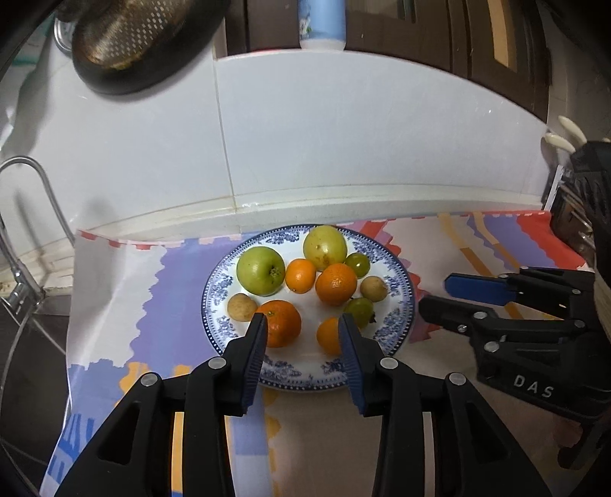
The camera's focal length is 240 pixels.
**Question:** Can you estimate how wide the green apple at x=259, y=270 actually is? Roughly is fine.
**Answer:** Around 5 centimeters

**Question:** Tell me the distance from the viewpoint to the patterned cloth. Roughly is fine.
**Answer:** Around 25 centimeters

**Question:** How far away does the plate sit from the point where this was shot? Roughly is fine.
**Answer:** Around 17 centimeters

